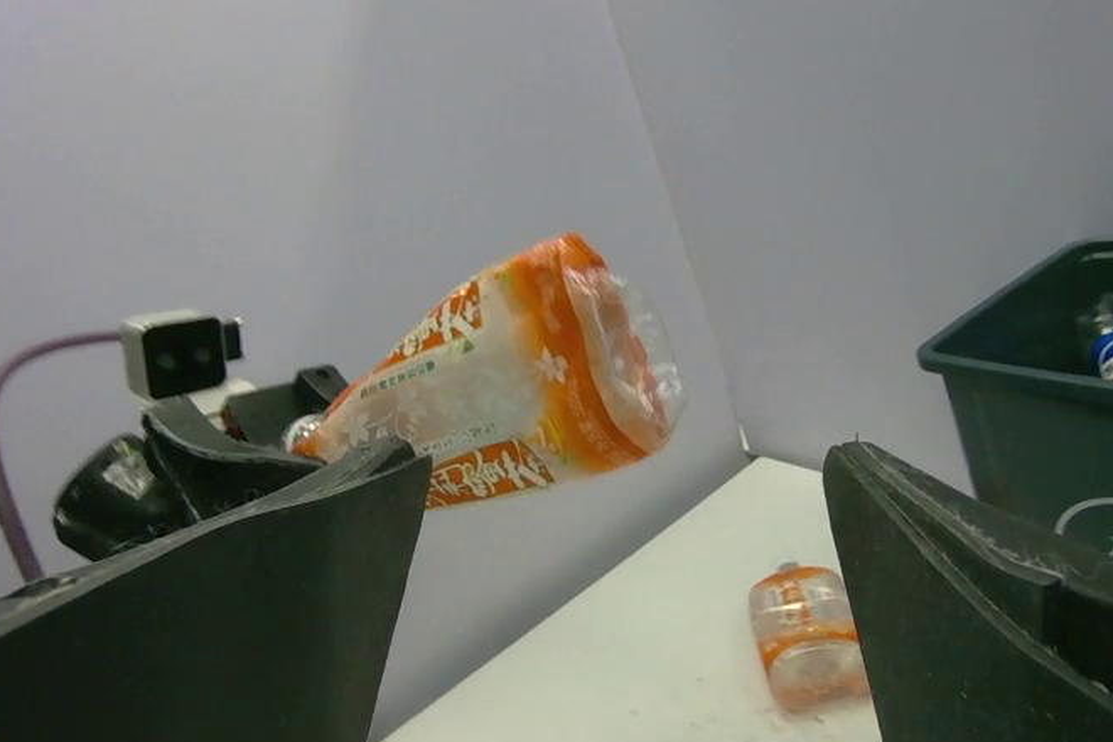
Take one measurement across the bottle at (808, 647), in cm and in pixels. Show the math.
Physical size ≈ 15.4 cm
Edges: (787, 562), (822, 702)
Size in pixels = √((822 − 787)² + (702 − 562)²) = 144 px
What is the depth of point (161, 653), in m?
0.068
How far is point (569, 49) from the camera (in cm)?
95.1
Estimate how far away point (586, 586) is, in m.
1.048
